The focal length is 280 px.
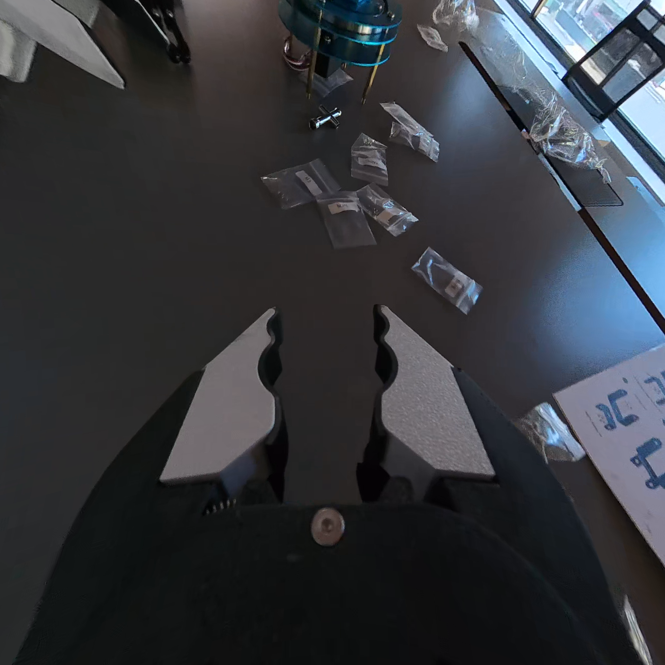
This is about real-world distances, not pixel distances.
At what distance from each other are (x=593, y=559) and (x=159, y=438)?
9.3 centimetres

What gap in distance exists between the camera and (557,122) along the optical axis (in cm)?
41.8

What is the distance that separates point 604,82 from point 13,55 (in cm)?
286.9

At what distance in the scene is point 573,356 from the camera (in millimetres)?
258

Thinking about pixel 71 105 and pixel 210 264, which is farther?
pixel 71 105

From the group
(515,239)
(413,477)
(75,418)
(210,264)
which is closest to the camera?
(413,477)

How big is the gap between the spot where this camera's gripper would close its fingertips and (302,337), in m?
0.051

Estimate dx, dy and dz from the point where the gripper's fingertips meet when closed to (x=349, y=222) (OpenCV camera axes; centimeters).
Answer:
(1.7, -8.7, 9.9)

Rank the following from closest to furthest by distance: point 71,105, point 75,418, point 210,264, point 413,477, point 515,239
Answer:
point 413,477, point 75,418, point 210,264, point 71,105, point 515,239

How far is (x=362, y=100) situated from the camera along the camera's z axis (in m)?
0.329

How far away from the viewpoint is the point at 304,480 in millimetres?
163

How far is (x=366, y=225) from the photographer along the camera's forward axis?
25.6 centimetres

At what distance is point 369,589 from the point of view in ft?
0.141

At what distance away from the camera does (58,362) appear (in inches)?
6.08

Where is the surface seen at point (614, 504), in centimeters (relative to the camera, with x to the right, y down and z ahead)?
(21.1, 12.9, 20.9)

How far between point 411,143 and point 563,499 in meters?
0.369

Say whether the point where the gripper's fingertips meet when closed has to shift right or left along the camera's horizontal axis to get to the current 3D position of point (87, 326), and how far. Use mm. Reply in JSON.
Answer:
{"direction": "left", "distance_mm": 144}

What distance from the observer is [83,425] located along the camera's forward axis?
0.480ft

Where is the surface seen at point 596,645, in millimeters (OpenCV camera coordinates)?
(39, 46, 41)

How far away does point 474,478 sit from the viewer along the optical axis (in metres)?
0.062

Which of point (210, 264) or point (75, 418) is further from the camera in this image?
point (210, 264)

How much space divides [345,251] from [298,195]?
0.226 ft

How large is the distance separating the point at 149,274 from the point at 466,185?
1.100ft

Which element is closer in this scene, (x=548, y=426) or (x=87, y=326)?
(x=87, y=326)

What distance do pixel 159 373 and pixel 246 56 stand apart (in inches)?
14.22

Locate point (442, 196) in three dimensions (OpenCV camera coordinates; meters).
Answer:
(0.119, -0.148, 0.303)

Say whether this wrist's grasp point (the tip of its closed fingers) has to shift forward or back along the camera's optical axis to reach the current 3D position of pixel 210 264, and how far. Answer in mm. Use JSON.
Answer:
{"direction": "forward", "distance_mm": 48}
